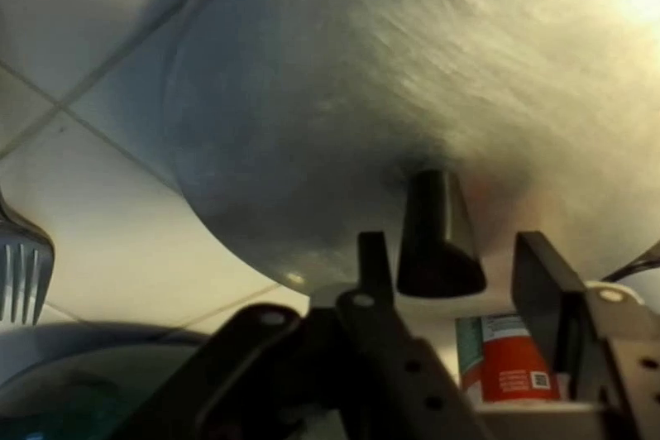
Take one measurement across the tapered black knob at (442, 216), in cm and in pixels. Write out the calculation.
Actual span ≈ 3.3 cm
Edges: (442, 170), (442, 298)
Apparent span = 298 - 170 = 128 px
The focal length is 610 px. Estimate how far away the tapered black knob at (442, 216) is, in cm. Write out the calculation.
Distance = focal length * actual span / apparent span = 610 * 3.3 / 128 = 15.7 cm
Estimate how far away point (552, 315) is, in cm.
14.0
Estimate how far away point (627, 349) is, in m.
0.101
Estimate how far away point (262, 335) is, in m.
0.111
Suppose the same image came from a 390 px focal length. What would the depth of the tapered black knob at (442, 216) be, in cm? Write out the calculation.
Distance = focal length * actual span / apparent span = 390 * 3.3 / 128 = 10.1 cm
